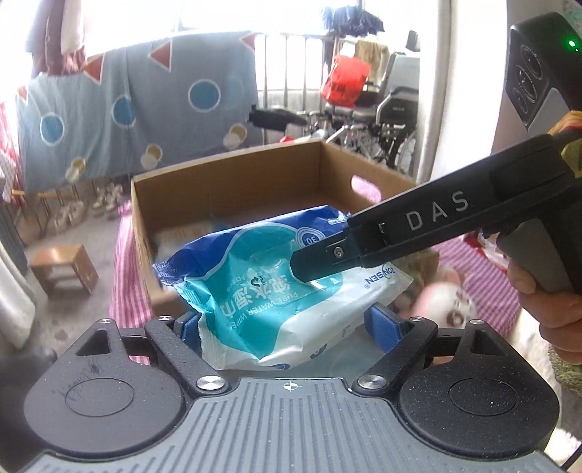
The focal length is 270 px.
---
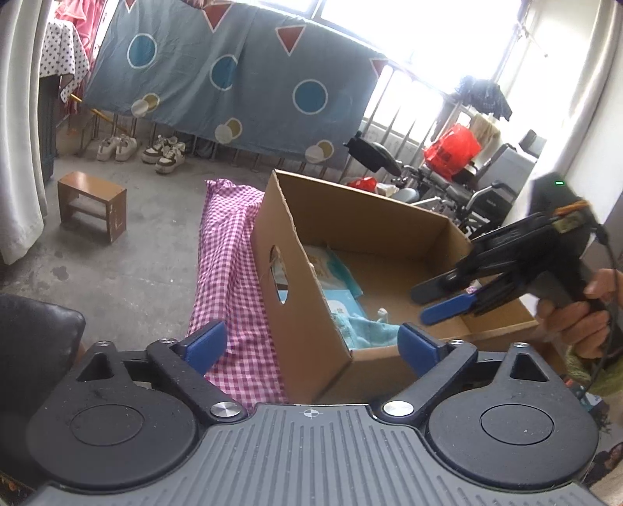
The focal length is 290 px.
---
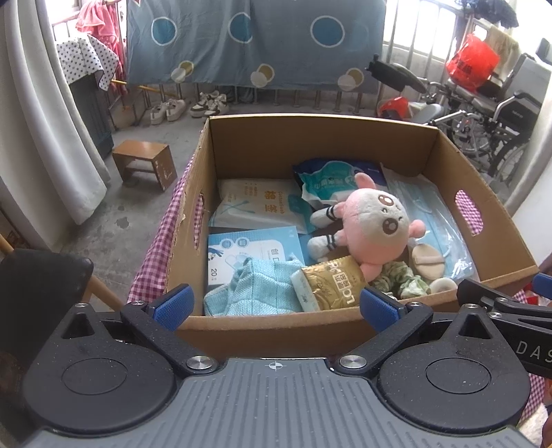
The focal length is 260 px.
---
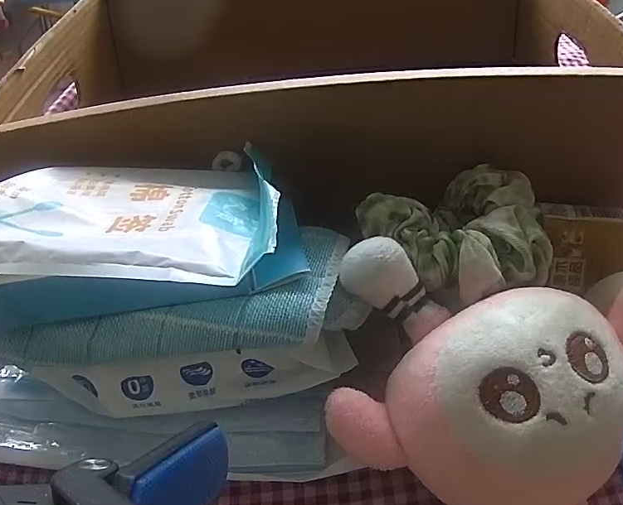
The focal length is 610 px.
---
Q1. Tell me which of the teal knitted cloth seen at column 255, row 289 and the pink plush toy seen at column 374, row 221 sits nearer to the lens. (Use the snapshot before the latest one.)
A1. teal knitted cloth

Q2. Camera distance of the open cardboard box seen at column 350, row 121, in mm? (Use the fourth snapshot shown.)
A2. 260

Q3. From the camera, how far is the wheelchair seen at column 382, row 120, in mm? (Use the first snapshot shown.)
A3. 1173

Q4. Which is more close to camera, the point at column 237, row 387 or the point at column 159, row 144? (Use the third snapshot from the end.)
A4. point at column 237, row 387

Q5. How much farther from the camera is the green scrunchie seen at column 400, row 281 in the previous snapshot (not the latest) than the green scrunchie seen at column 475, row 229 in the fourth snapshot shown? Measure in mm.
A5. 47

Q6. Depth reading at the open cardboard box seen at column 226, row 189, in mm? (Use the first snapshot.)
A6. 448

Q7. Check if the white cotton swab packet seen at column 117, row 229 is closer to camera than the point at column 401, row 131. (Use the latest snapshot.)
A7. yes

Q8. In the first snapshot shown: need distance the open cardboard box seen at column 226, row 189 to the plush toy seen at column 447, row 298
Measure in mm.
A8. 370

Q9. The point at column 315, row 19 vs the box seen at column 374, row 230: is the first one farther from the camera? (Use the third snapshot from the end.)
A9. yes

